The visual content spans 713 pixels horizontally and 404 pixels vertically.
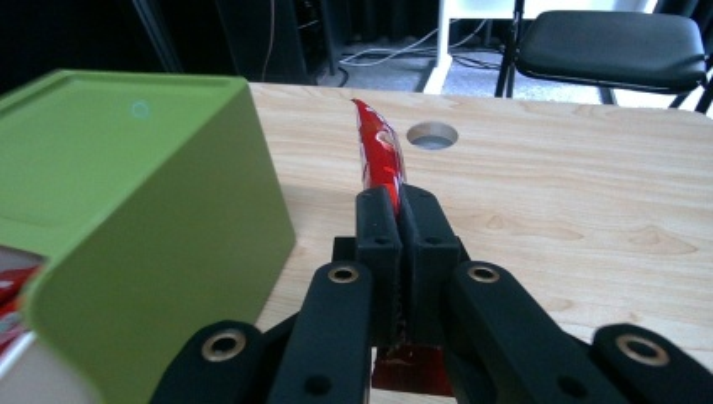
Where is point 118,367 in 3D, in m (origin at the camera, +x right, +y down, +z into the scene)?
(-0.087, 0.061, 0.133)

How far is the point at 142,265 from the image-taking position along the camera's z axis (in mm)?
138

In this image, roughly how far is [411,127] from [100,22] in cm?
114.7

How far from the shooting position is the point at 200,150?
161 mm

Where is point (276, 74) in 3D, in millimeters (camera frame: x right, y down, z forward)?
(-342, -558, 1589)

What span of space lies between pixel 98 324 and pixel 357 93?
370 millimetres

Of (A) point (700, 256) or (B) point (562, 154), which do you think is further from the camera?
(B) point (562, 154)

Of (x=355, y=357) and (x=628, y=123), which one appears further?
(x=628, y=123)

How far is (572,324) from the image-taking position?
21.1 centimetres

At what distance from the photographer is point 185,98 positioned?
18.5 cm

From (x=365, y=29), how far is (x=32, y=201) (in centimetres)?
210.8

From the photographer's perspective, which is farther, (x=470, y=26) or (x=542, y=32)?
(x=470, y=26)

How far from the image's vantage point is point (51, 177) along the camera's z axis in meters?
0.14

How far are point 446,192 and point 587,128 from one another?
0.552 feet

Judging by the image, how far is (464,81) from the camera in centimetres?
164.6

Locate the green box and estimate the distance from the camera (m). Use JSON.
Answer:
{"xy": [126, 221], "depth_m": 0.128}

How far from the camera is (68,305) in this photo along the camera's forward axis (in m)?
0.11

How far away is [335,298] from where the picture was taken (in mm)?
66
